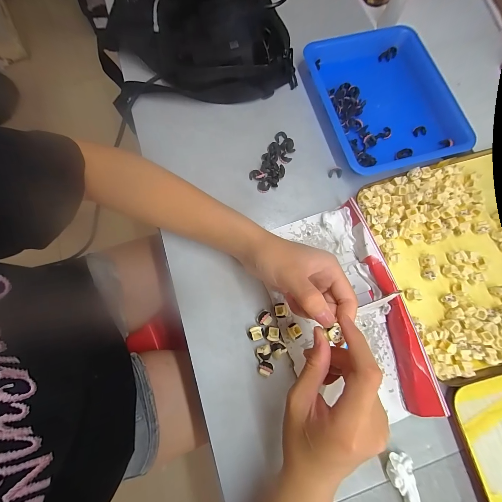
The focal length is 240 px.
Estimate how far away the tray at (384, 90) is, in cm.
33.0
